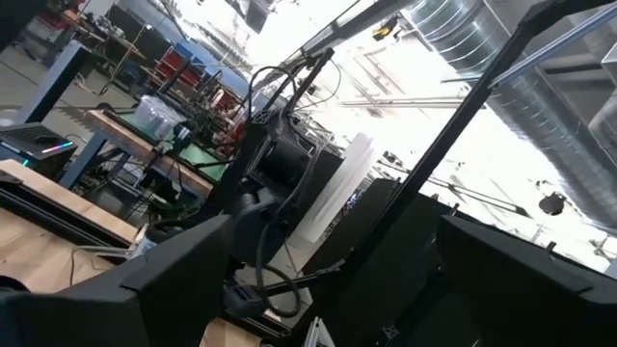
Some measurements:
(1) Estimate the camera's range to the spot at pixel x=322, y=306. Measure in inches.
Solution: 30.2 in from the camera.
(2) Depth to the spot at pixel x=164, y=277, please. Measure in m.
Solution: It's 0.065 m away.
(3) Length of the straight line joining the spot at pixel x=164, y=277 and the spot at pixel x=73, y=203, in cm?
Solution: ~80.8 cm
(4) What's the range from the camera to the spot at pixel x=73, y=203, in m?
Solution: Approximately 0.697 m.
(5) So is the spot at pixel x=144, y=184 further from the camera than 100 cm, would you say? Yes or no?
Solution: Yes.
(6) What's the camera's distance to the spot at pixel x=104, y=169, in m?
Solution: I'd estimate 2.410 m.
